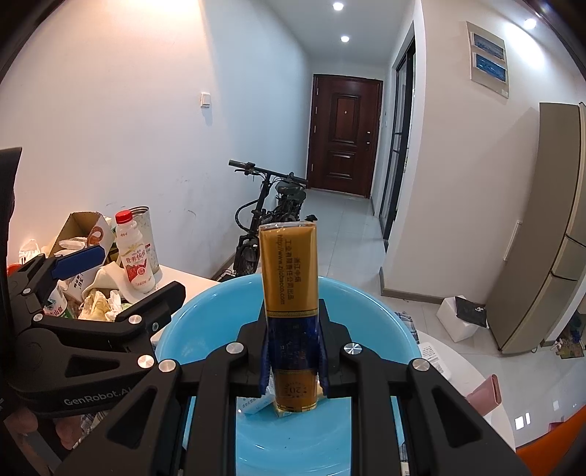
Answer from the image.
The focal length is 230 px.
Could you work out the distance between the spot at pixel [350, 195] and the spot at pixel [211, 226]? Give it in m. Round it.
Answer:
2.94
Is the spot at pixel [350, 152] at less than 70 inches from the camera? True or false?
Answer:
False
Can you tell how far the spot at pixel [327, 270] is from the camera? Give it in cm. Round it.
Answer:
185
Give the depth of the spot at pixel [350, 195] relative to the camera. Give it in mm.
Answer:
3818
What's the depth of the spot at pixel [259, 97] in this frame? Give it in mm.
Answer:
1621
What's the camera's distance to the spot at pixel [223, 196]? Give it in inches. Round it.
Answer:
60
